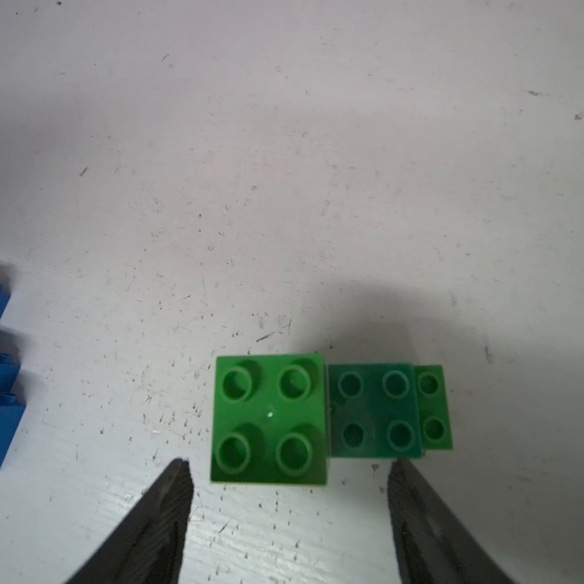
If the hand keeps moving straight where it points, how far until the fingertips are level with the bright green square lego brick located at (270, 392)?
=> Estimated 0.6 centimetres.
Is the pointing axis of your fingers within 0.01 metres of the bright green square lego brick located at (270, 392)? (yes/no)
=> no
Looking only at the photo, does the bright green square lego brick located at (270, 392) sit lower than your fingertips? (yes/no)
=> No.
